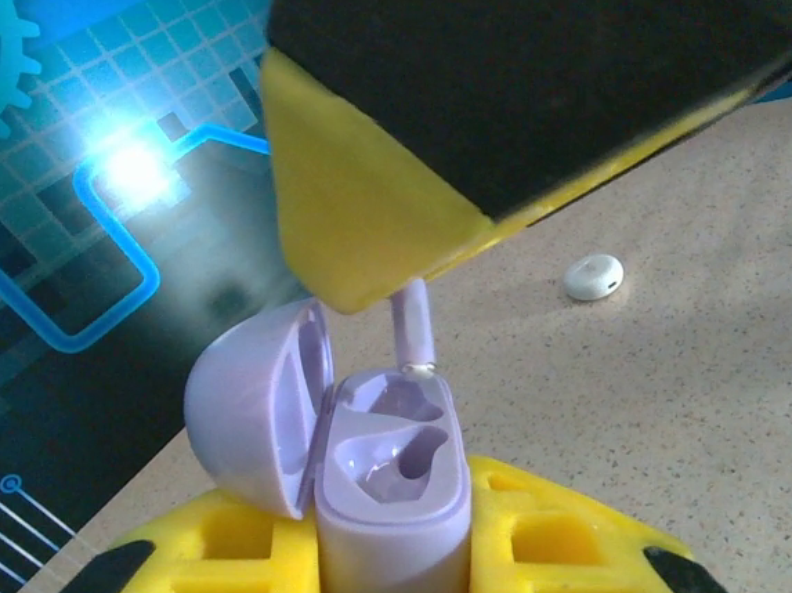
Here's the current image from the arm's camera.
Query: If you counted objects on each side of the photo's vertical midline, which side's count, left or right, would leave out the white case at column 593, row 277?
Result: Left
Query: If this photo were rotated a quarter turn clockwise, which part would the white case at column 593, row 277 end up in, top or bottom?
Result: Bottom
